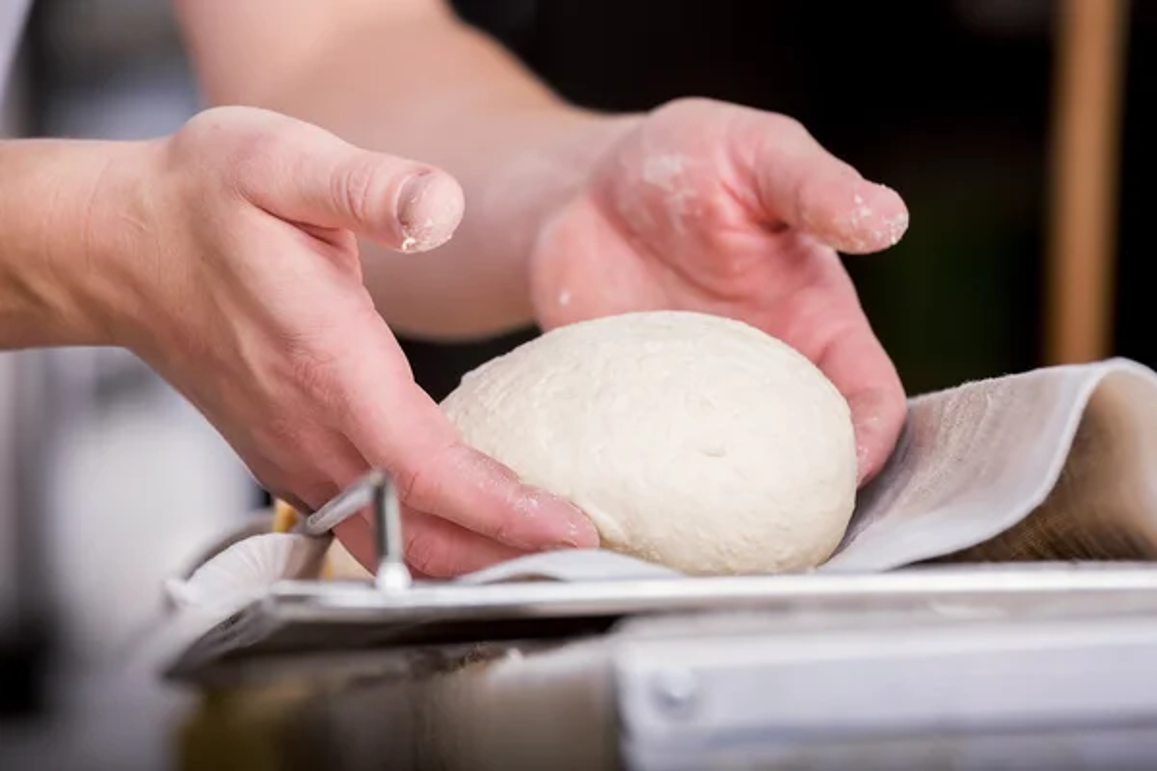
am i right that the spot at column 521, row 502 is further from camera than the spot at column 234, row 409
No
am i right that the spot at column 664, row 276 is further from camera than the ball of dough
Yes
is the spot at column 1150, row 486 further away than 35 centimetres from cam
Yes
